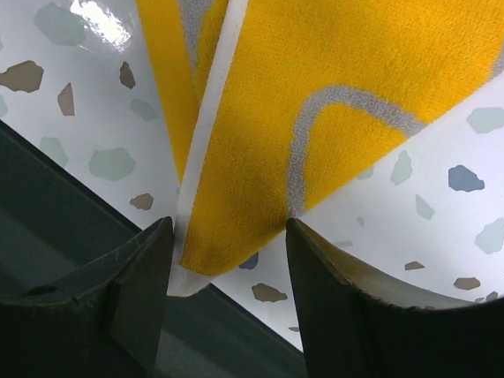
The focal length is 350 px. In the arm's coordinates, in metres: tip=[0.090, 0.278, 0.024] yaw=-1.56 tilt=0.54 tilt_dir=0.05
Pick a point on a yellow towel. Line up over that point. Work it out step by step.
Yellow towel: at (294, 74)
Spot straight below the gripper: (228, 227)
Offset right in the picture ≈ 0.026 m
Offset up in the picture ≈ 0.063 m
Picture right, in the arm's axes = (cos(yaw), sin(yaw)) = (cos(-1.56), sin(-1.56)) = (0.011, -1.000)
Picture up, in the arm's axes = (-sin(yaw), cos(yaw)) = (1.000, 0.011)
Move = offset right × picture right + offset up × picture up = 0.026 × (0.011, -1.000) + 0.063 × (1.000, 0.011) = (0.063, -0.025) m
Goal = tip + move = (0.090, 0.278) + (0.063, -0.025) = (0.153, 0.253) m
Distance to move = √(0.063² + (-0.025)²) = 0.068 m
Lined up to begin with (within 0.02 m)? 0.068 ≥ 0.02, so no
